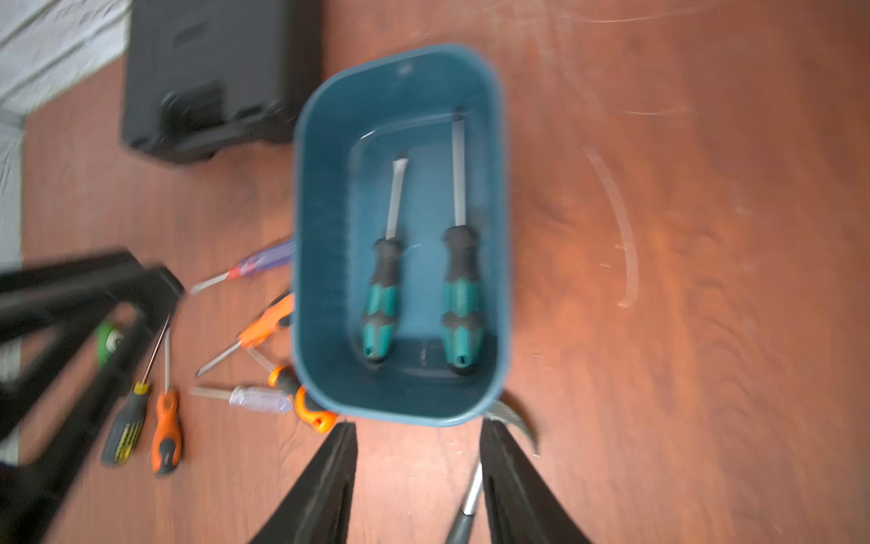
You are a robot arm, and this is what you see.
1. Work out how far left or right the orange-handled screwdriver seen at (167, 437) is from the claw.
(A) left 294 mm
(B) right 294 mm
(A)
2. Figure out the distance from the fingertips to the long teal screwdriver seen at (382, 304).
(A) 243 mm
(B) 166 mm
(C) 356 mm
(B)
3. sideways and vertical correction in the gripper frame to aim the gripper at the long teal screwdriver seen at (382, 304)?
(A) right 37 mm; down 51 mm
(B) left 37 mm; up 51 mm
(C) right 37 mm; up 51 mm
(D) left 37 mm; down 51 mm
(D)
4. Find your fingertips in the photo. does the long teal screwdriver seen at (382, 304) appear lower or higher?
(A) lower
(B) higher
(B)
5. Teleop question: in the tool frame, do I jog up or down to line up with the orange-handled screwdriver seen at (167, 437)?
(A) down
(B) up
(A)
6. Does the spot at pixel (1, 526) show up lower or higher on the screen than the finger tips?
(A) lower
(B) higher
(A)
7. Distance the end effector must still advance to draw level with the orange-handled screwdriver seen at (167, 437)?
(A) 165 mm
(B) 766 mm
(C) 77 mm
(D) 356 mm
(A)
